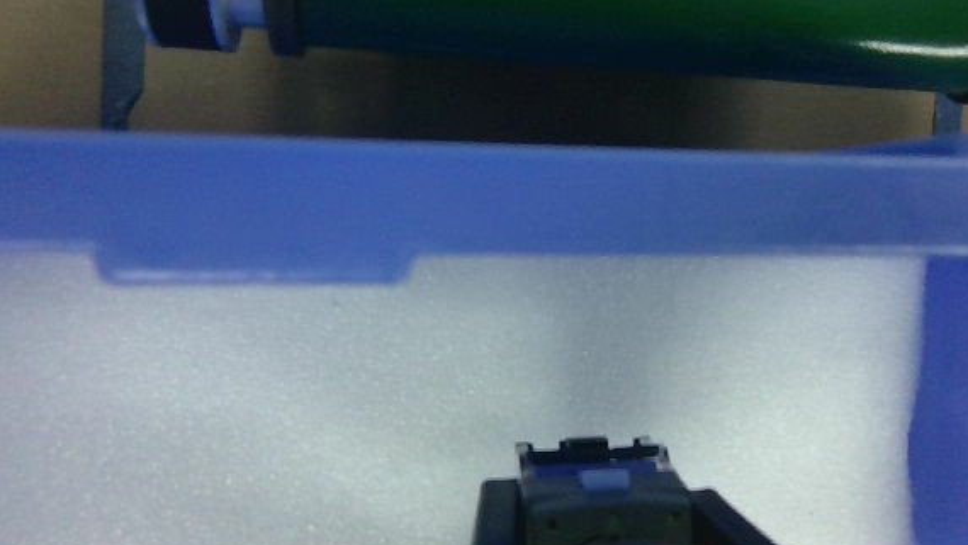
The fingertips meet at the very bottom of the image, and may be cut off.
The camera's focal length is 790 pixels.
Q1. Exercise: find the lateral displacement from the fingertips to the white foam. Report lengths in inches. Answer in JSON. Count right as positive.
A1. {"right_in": -3.7}

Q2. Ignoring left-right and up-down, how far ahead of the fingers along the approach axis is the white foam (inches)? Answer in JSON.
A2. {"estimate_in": 1.6}

